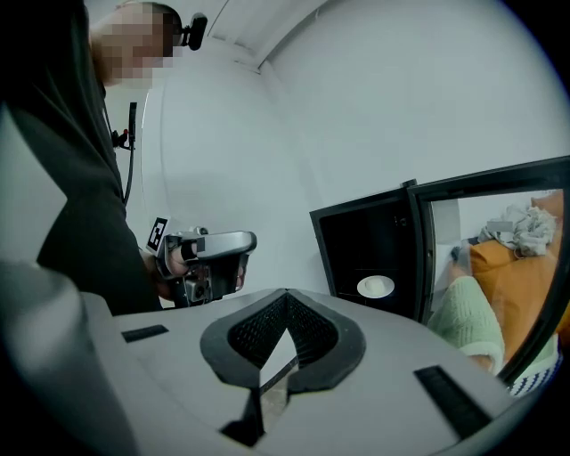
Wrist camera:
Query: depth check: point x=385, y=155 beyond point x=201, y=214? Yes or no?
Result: yes
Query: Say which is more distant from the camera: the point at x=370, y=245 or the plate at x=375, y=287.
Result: the point at x=370, y=245
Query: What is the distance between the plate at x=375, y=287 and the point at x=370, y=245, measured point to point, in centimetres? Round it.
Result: around 23 cm
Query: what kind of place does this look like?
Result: indoor room with plain white walls
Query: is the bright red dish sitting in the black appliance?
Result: there's a dish there, but it's white rather than red.
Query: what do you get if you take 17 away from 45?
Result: it's 28
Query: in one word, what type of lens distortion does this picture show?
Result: fisheye
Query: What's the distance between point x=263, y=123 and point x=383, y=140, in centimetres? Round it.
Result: around 85 cm
